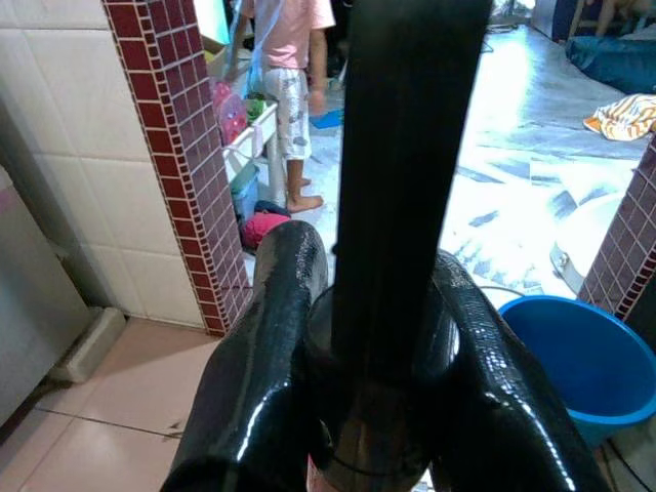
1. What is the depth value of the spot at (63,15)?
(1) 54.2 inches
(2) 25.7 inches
2
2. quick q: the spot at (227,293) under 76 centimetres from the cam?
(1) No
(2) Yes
1
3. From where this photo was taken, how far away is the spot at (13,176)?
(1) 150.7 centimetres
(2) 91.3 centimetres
2
